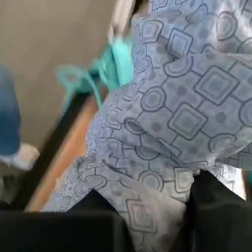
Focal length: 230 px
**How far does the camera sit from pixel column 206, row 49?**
6.9 centimeters

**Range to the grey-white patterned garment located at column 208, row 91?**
6.8 centimeters

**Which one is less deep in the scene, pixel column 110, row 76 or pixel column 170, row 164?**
pixel column 170, row 164

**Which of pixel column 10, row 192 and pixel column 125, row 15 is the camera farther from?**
pixel column 125, row 15

